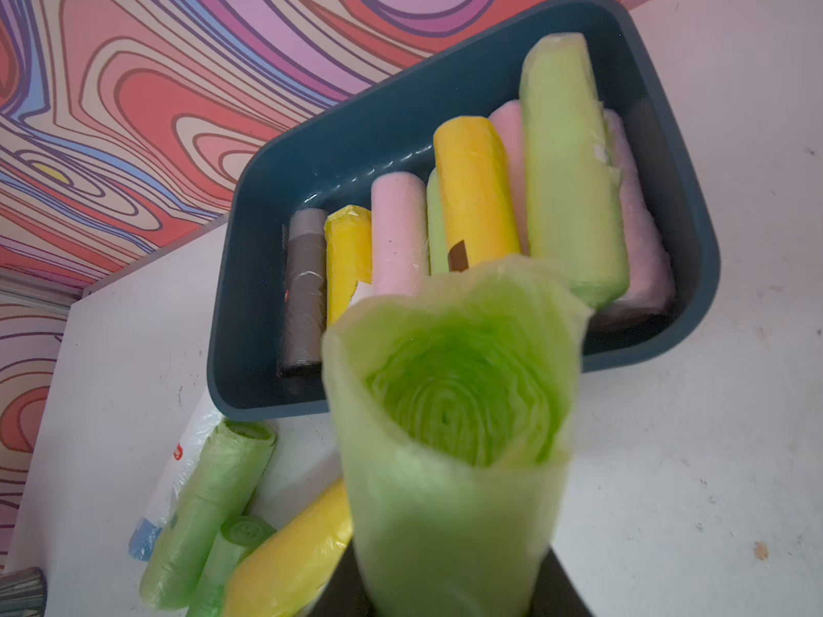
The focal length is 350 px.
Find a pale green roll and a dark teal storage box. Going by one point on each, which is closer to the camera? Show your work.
Pale green roll: at (571, 174), depth ≈ 18.6 cm
Dark teal storage box: at (317, 165), depth ≈ 35.9 cm
Depths: 18.6 < 35.9
Closer: pale green roll
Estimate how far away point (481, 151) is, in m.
0.220
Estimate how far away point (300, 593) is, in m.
0.237
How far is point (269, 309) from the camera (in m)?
0.346
